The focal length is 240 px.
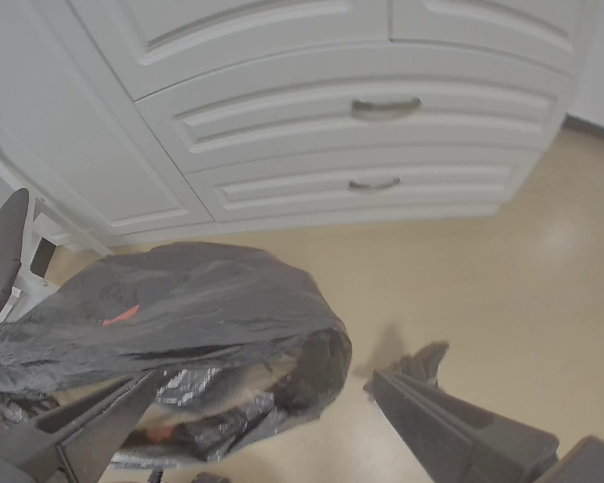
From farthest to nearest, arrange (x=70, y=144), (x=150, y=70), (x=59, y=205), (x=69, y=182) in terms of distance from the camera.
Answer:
(x=59, y=205)
(x=69, y=182)
(x=70, y=144)
(x=150, y=70)

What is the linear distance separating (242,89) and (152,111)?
158 millimetres

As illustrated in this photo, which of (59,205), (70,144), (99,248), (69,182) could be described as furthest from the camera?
(99,248)

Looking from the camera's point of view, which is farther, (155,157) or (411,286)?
(411,286)

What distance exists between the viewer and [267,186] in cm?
50.2

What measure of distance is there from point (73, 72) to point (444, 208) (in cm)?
82.7

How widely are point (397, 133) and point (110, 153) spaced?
55.5cm

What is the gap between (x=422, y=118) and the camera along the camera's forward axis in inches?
14.24

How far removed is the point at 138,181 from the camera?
0.449m

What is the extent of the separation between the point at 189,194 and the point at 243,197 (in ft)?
0.420

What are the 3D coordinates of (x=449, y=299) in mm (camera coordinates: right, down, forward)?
(353, 129, 515)

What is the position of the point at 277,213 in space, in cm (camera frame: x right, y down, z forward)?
(-6.1, -7.0, 59.0)

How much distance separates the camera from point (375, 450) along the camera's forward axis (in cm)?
37.0

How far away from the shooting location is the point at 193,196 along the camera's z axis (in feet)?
1.681

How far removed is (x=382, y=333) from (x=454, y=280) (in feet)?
0.744

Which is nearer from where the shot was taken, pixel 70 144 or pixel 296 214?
pixel 70 144

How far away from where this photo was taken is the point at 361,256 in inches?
23.42

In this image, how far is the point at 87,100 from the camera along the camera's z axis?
0.864ft

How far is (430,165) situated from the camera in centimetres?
45.4

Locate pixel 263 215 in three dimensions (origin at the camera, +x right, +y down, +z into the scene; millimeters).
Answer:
(-96, -68, 594)

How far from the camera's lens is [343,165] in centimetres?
45.7

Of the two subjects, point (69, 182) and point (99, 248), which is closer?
point (69, 182)

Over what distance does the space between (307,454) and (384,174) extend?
1.956ft
